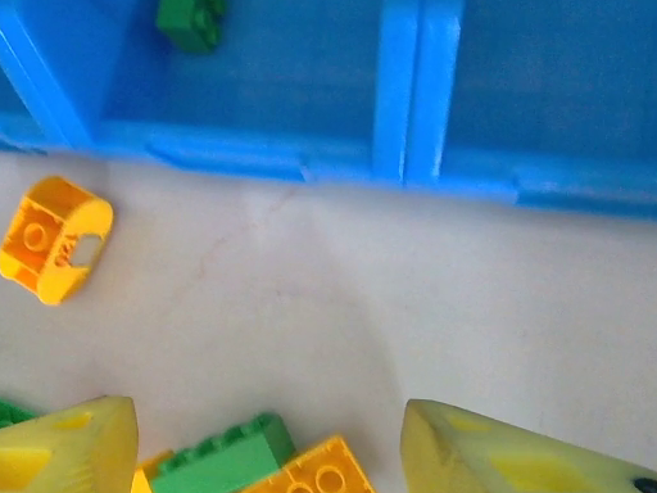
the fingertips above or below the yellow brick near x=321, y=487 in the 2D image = above
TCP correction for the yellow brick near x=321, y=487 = right by 1in; down by 5in
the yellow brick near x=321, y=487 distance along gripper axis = 3in
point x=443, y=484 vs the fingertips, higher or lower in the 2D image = lower
